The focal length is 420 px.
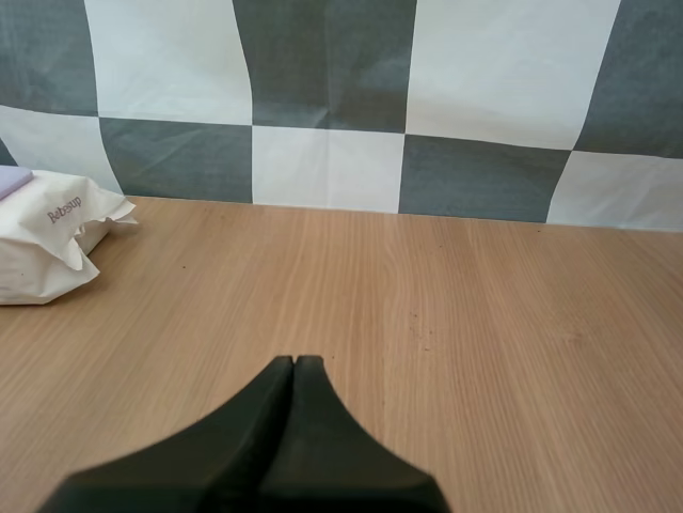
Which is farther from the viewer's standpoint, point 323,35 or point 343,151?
point 343,151

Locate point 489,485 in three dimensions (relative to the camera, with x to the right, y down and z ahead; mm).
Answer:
(74, 115, 210)

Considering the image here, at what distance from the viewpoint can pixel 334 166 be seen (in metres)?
0.426

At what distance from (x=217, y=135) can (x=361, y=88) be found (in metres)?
0.154

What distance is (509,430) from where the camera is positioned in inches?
9.30

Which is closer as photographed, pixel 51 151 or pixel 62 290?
pixel 62 290

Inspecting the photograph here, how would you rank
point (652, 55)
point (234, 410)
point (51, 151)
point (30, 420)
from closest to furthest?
point (234, 410), point (30, 420), point (652, 55), point (51, 151)

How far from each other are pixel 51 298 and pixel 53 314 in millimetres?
12

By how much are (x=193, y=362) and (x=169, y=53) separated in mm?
293

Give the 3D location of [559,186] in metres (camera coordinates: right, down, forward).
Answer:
(0.215, -0.074, 0.409)

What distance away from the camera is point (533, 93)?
14.17 inches

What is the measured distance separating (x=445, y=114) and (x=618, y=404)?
0.888 feet

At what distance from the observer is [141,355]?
10.73 inches

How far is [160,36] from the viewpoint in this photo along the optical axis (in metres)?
0.378

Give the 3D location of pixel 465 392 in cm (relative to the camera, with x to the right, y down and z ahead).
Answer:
(7.6, 8.2, 25.7)

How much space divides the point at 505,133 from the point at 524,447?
277 millimetres

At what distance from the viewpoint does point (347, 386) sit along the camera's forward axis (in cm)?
25.8

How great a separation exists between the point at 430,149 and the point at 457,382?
23.6 cm

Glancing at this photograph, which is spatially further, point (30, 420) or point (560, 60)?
point (560, 60)

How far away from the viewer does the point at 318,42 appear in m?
0.360

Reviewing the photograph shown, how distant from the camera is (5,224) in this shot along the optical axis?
0.274 metres

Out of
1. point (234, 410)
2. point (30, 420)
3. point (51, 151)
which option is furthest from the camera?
point (51, 151)

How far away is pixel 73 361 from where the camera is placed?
0.265 meters
